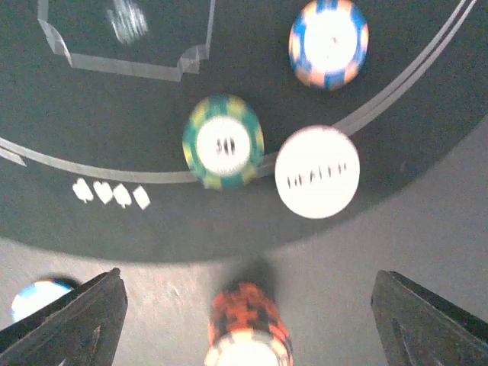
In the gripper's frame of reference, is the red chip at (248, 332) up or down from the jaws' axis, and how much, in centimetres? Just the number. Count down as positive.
4.8
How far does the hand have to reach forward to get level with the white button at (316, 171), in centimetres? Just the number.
7.9
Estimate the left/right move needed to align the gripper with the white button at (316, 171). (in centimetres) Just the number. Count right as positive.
3.7
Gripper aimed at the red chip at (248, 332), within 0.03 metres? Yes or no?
No
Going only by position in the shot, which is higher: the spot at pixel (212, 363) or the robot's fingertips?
The robot's fingertips
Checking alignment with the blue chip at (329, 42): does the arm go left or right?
right
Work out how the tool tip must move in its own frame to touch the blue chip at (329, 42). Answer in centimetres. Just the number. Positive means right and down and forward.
(4.1, -7.1, 9.8)
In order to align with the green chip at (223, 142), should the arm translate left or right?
left
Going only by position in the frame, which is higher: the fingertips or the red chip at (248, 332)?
The fingertips
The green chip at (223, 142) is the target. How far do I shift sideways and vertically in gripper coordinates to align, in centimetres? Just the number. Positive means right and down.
(-1.3, -2.6)
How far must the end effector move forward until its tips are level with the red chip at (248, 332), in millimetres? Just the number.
21
